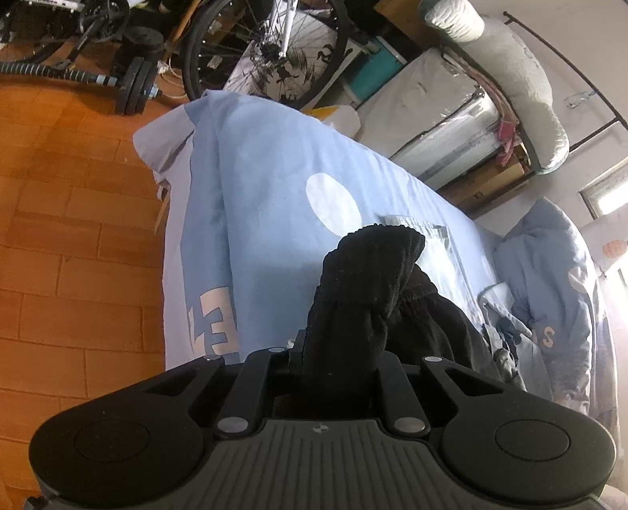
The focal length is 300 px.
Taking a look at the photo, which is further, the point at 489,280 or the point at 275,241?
the point at 489,280

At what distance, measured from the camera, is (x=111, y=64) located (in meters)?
0.709

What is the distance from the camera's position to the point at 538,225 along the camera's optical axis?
0.830m

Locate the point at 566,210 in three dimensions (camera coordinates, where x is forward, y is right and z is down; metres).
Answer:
(1.059, 1.233, -0.239)

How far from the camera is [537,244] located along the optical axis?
0.777m

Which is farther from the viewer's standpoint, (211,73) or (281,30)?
(211,73)

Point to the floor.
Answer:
(66, 242)

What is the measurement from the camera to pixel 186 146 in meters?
0.417

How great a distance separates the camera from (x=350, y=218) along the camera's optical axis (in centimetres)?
35.4

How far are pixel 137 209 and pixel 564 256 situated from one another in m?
1.258

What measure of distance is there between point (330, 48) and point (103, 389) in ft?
4.246

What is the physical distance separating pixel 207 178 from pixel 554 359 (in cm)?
90.4

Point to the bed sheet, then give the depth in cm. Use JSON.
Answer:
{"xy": [265, 202], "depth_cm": 28.1}

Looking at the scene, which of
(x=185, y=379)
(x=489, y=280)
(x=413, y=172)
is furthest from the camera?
(x=413, y=172)

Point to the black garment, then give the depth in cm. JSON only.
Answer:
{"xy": [365, 298], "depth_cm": 9.4}

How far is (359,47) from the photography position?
1.021 metres

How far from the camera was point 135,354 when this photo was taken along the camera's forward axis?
51.8 centimetres

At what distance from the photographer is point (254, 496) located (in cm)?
3.7

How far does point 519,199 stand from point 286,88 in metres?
1.244

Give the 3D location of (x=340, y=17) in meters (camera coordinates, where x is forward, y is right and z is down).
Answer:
(0.842, 0.087, -0.889)
